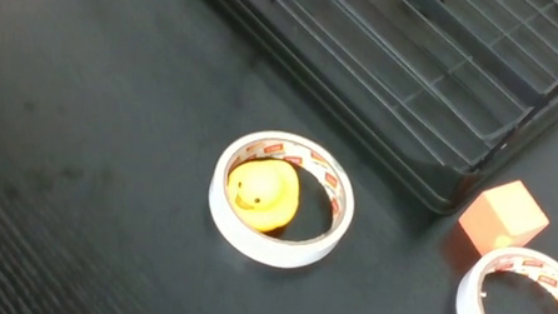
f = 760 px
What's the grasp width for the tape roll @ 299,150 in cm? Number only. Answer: 9.2
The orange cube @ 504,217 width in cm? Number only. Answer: 5.1
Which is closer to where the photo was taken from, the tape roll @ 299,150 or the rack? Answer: tape roll
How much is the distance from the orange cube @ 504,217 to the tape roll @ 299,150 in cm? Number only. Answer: 14.4
